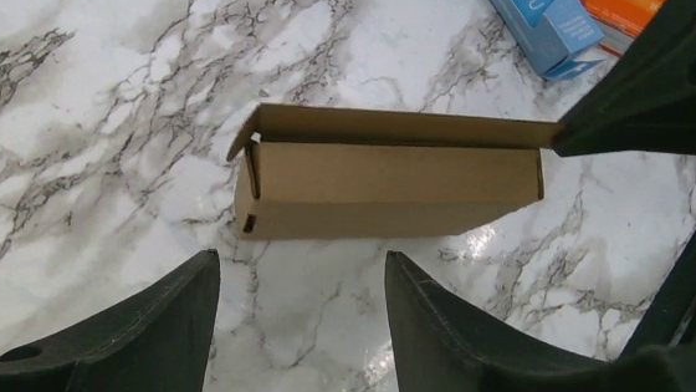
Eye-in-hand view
**Question:** Is the brown box near column 393, row 189 found on the right side of the jaws from the camera's view?
(A) No (B) Yes
**Answer:** (B) Yes

**Question:** How far is the brown box near column 393, row 189 from me, looking through this camera?
(A) 11.9cm (B) 20.0cm (C) 33.6cm (D) 7.1cm
**Answer:** (B) 20.0cm

